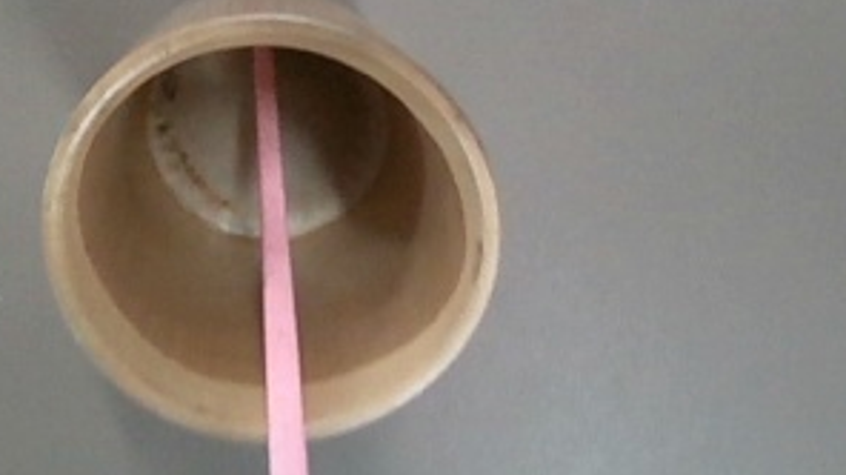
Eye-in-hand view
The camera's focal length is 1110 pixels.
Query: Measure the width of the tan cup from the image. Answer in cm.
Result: The width of the tan cup is 8.0 cm.
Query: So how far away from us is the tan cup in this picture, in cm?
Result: The tan cup lies at roughly 23.1 cm from the camera.
